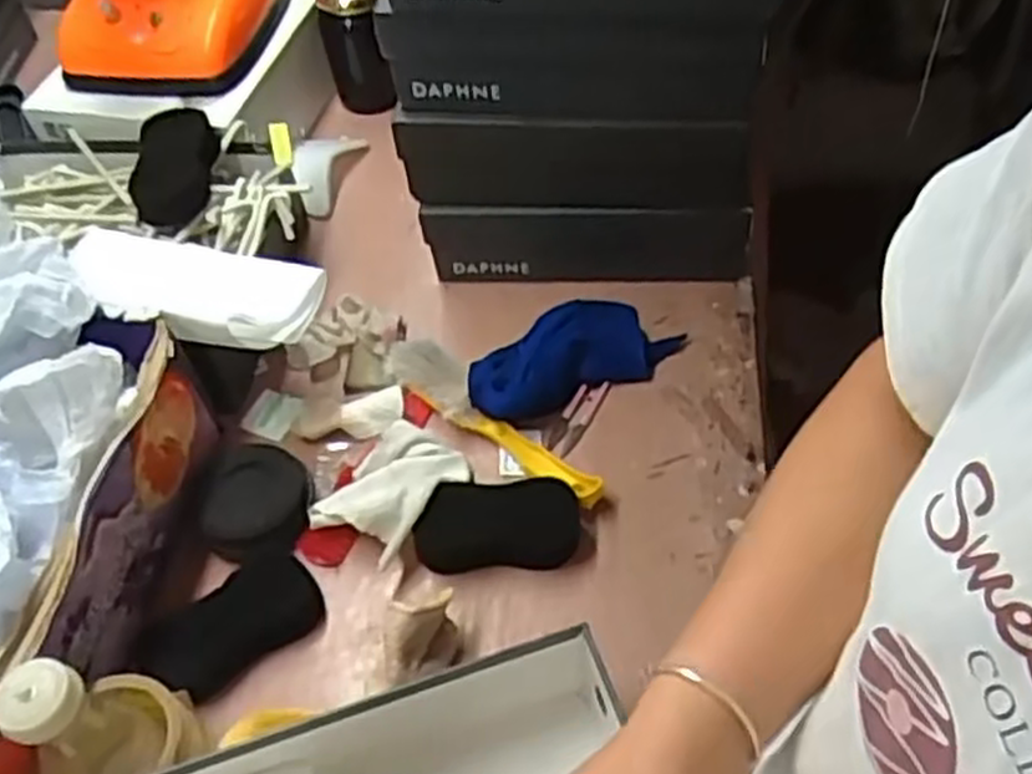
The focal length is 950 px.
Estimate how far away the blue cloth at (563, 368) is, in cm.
84.4
